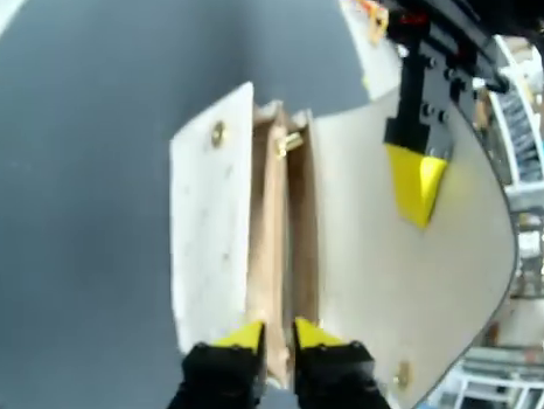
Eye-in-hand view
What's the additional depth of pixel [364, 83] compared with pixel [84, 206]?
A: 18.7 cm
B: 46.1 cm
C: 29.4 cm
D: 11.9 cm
C
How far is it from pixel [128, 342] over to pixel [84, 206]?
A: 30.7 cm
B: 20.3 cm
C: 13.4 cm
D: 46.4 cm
C
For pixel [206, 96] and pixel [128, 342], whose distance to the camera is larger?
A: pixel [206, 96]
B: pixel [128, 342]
A
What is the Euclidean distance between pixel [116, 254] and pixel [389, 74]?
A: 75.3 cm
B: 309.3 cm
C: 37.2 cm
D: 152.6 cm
B
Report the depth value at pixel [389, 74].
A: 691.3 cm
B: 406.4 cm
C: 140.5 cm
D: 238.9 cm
D
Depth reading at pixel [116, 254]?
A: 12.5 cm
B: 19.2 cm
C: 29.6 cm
B
